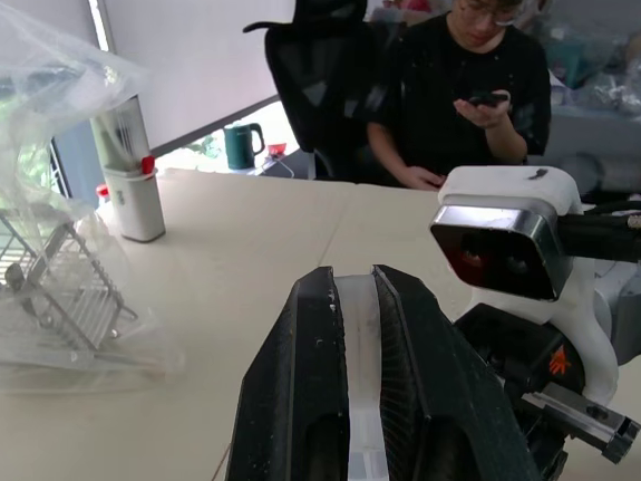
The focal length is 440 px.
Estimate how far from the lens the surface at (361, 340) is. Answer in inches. 3.4
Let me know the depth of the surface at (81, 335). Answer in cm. 35.6
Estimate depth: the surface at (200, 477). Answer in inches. 12.4
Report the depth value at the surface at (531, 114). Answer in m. 1.138
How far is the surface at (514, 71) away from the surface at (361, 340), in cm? 118.4
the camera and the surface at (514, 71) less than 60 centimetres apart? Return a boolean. False
